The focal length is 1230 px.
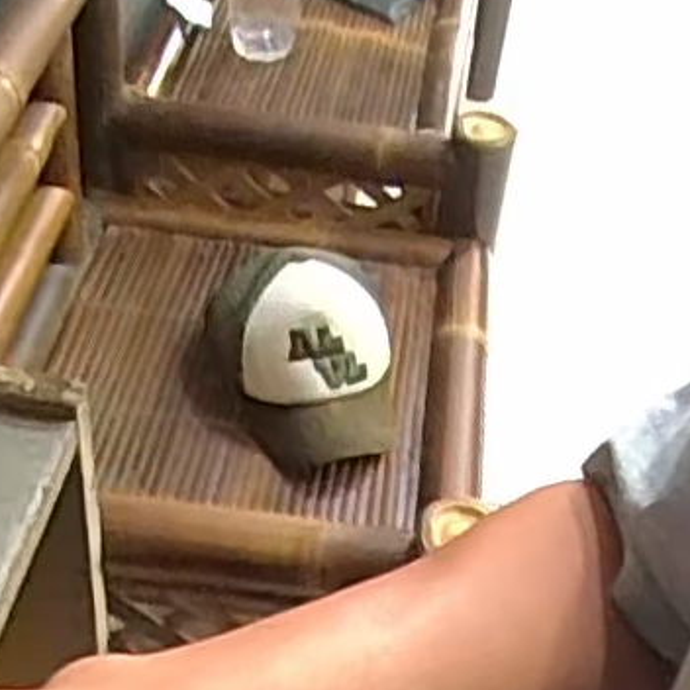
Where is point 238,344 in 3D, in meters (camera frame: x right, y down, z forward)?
(-0.100, -0.002, 1.181)

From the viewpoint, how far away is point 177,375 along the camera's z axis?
4.039 feet

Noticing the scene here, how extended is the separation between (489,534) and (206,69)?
4.014 ft

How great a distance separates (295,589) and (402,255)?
0.513 m

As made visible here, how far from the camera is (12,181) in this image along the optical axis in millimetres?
1105

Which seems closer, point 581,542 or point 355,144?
point 581,542

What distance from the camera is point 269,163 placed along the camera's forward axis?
140.2 cm

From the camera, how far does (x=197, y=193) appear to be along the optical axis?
1367 mm

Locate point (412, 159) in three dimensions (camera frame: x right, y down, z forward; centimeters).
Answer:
(7.6, -20.9, 136.9)

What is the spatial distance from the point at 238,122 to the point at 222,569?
643mm

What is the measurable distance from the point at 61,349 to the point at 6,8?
12.99 inches

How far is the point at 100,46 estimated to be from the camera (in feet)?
4.117

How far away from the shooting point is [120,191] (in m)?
1.345

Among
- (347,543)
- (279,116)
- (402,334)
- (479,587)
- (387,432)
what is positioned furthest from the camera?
(279,116)

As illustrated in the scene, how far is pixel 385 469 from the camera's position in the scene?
1155 mm

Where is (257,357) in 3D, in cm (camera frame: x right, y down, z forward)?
(-7.9, 1.0, 114.0)

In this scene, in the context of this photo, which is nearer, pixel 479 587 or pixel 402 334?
pixel 479 587

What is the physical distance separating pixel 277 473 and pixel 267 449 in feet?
0.095

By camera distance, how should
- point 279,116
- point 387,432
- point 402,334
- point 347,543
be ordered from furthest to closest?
point 279,116 > point 402,334 > point 387,432 > point 347,543

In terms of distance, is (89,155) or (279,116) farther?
(279,116)

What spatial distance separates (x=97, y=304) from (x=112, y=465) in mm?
184

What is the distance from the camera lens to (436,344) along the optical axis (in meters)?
1.289

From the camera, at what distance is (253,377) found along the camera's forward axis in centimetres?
114.8
